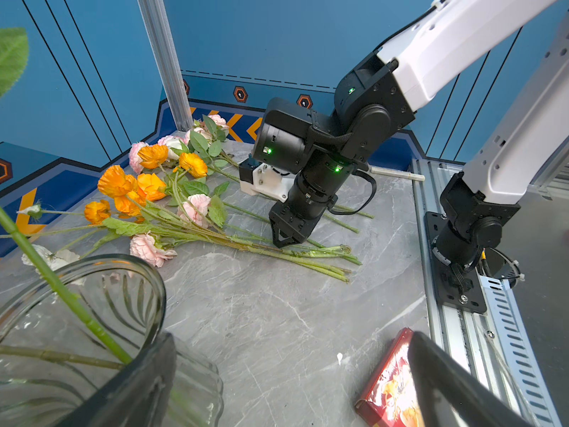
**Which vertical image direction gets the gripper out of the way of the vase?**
up

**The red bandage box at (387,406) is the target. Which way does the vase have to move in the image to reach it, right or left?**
right

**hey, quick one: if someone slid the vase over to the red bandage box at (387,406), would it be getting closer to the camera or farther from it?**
farther

